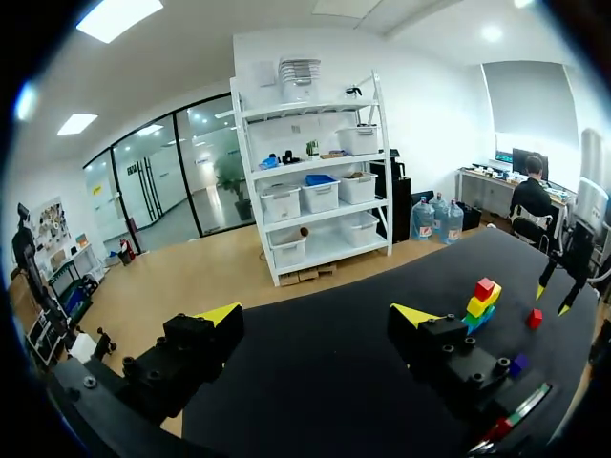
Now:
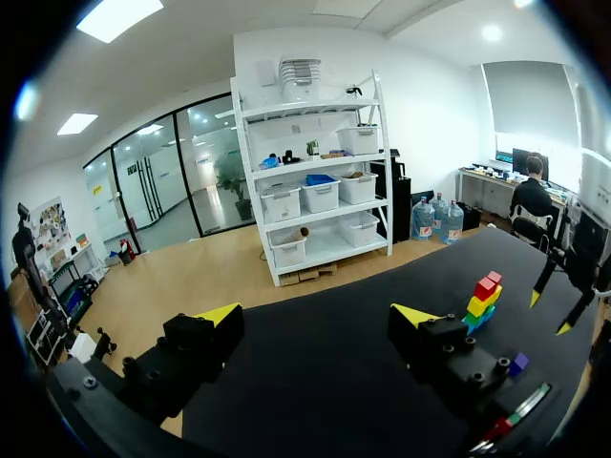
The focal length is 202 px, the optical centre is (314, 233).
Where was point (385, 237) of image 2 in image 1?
[385, 237]
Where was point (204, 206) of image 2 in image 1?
[204, 206]
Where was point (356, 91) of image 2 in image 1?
[356, 91]
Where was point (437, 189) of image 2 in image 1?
[437, 189]
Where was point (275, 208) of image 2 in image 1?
[275, 208]
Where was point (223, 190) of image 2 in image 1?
[223, 190]
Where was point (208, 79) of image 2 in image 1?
[208, 79]
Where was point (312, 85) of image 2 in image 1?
[312, 85]
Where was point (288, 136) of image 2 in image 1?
[288, 137]
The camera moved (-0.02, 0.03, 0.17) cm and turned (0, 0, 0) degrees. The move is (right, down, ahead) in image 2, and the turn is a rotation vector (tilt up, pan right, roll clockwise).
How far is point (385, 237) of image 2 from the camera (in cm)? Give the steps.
Match in image 1: (385, 237)
Lens distortion: small
Corrected for the turn = (385, 237) rotated by (0, 0, 0) degrees = (385, 237)
Shift in x = 385 - 385 = 0 px, too small to triangulate
Depth by eye ≈ 193.2 cm
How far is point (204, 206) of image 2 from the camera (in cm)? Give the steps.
Match in image 1: (204, 206)
Lens distortion: too large to triangulate
Depth by eye ≈ 287.7 cm
